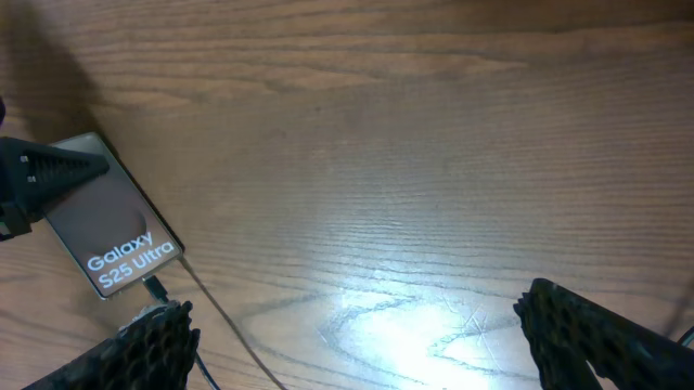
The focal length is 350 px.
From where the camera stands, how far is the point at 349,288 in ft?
1.018

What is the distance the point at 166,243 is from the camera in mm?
352

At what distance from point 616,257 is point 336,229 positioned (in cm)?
21.0

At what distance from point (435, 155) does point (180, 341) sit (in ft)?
0.749

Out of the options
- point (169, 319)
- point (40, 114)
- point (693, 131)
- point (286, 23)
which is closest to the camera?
point (169, 319)

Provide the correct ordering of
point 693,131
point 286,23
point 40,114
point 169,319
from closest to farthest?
point 169,319 → point 693,131 → point 286,23 → point 40,114

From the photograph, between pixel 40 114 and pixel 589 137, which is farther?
pixel 40 114

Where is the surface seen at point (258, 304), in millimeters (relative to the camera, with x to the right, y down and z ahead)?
(-82, 108, 339)

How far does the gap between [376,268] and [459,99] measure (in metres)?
0.152

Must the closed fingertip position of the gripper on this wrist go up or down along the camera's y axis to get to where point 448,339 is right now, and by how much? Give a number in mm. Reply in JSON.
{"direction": "down", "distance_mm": 87}

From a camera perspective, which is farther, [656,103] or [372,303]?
[372,303]

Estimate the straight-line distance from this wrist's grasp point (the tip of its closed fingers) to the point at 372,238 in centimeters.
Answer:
20.6

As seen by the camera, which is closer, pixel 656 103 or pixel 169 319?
pixel 169 319

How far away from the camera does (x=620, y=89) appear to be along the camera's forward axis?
238 millimetres

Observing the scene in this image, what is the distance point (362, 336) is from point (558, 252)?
173 mm

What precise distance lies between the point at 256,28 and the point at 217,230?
0.190 metres

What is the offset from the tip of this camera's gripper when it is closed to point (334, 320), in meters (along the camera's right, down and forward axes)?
(-0.008, 0.080, 0.223)

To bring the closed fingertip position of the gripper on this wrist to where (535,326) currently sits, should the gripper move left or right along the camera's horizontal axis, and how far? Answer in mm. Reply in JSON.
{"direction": "right", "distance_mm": 43}

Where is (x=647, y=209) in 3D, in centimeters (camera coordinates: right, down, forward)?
(21.1, 1.1, 24.1)

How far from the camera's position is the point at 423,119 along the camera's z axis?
277mm

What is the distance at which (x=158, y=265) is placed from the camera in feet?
1.159

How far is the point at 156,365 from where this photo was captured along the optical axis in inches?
3.26

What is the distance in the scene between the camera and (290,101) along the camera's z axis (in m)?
0.306

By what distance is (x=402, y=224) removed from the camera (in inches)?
11.44

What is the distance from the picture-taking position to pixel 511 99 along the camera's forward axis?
25.8cm

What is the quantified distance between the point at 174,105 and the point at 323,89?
154 mm

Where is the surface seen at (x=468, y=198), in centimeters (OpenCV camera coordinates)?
(9.7, 0.4, 27.4)
